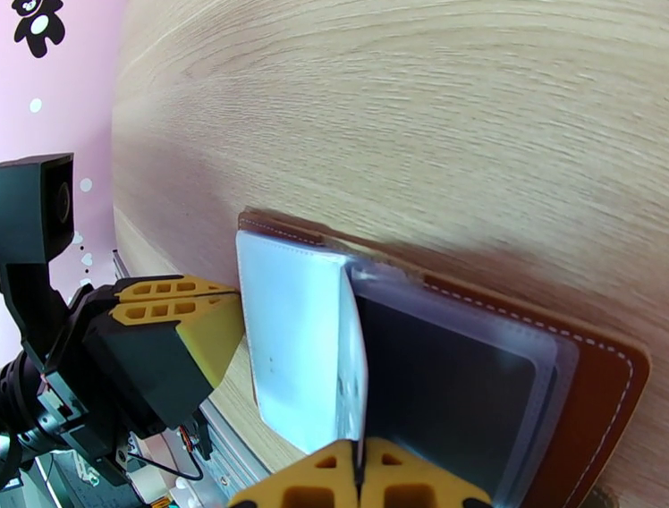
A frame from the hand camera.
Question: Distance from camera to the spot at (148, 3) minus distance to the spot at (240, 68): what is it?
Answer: approximately 12.6 cm

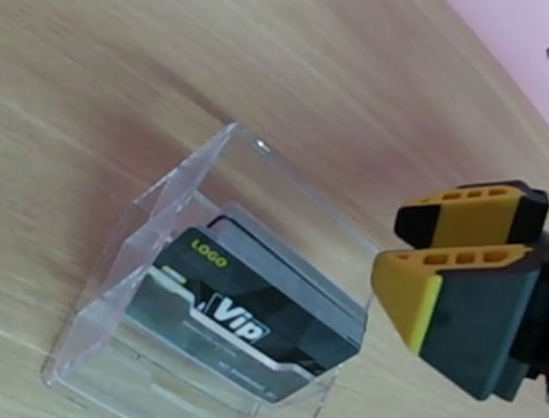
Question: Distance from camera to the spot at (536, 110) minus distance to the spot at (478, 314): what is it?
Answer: approximately 40.5 cm

